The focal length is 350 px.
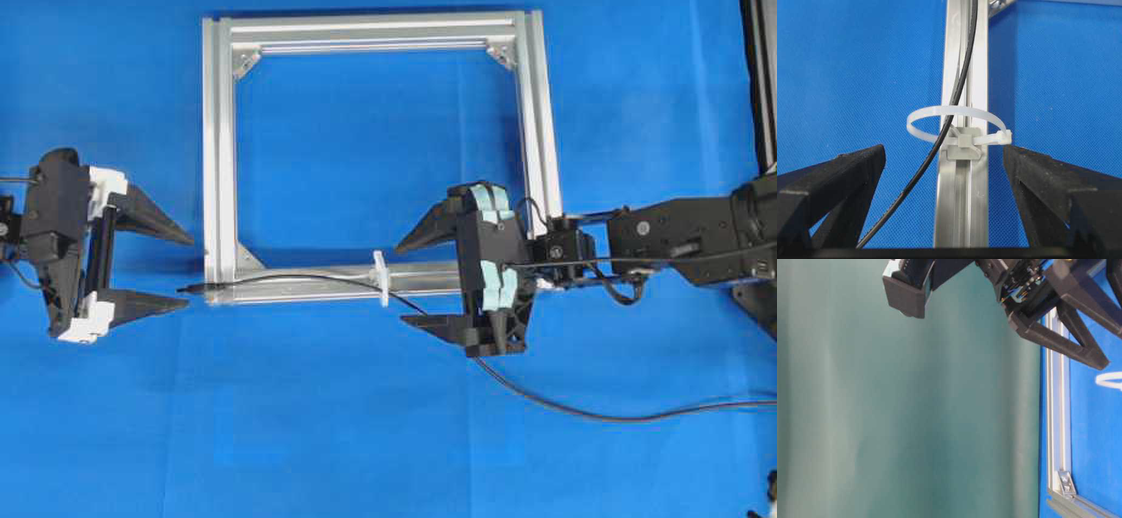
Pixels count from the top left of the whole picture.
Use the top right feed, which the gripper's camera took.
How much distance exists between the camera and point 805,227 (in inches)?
3.35

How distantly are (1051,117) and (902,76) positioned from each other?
4.26 inches

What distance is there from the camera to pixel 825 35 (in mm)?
265

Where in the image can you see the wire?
(923, 168)

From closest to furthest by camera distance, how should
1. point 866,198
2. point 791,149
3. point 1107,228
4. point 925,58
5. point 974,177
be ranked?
point 1107,228 < point 866,198 < point 974,177 < point 791,149 < point 925,58

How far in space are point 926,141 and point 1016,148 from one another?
10.1 centimetres

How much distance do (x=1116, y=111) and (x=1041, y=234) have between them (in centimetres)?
16.1

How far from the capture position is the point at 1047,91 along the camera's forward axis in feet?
0.820

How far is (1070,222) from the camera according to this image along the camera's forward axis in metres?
0.090

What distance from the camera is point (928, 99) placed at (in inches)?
9.64

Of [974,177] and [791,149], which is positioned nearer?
[974,177]

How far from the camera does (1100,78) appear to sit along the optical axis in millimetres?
255

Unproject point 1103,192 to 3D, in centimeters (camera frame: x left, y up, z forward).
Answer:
(-4.1, -1.5, 9.2)

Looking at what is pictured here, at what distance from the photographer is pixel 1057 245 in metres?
0.116

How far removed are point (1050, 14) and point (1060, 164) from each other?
197mm

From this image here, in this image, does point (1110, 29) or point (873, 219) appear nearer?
point (873, 219)

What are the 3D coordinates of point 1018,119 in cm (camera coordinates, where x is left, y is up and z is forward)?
(-4.9, 1.0, 24.0)

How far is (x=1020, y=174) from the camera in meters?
0.130
